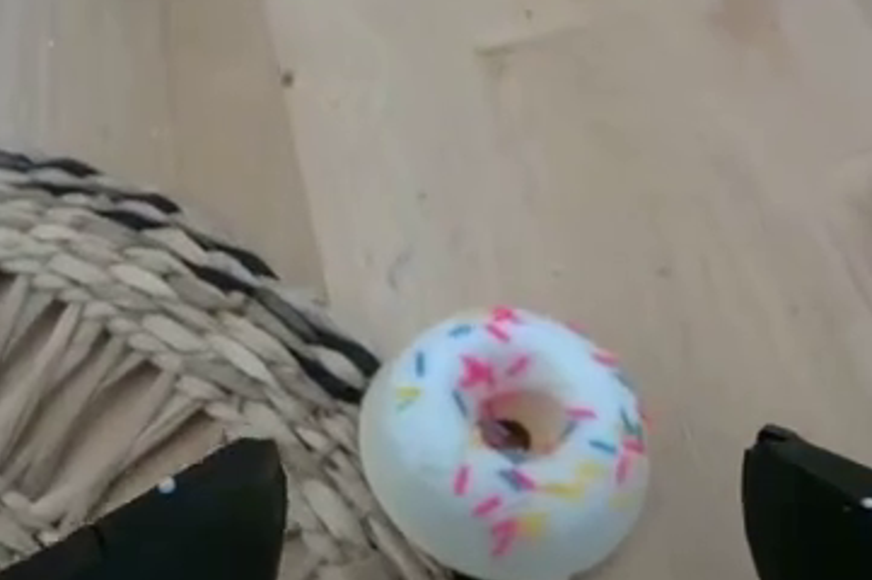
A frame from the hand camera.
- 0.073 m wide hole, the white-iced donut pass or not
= yes
